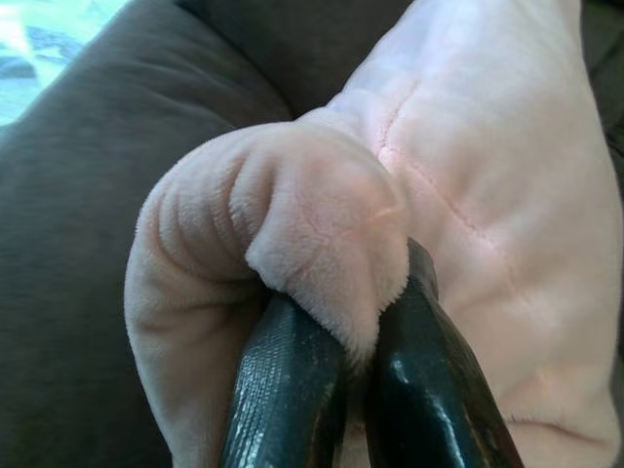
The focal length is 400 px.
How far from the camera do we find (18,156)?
27.9 centimetres

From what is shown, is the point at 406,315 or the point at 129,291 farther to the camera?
the point at 129,291

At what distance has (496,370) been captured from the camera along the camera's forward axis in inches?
3.72

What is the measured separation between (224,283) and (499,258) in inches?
2.64

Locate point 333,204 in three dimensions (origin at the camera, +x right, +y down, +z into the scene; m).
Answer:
(0.003, -0.005, 0.062)

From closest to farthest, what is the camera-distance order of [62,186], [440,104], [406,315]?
[406,315]
[440,104]
[62,186]

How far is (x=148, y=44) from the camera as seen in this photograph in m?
0.407

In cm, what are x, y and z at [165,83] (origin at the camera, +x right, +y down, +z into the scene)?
(-14.4, -14.3, 37.6)

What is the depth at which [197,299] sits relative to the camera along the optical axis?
3.21 inches

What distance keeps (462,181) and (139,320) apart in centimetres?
8.5

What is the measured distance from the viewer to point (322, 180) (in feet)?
0.208

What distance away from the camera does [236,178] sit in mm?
71

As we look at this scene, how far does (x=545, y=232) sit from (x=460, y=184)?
1.10 inches

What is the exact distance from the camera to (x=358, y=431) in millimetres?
67

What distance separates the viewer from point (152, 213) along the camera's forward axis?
0.080 metres

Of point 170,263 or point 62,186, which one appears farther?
point 62,186

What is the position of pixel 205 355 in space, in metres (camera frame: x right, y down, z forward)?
(-0.023, 0.025, 0.082)

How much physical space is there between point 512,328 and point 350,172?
0.208 feet

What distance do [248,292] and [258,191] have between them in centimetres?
2.6

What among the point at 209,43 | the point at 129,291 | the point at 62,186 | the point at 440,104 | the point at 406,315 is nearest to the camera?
the point at 406,315

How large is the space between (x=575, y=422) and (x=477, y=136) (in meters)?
0.079

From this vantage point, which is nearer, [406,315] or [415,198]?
[406,315]

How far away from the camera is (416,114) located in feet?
0.381
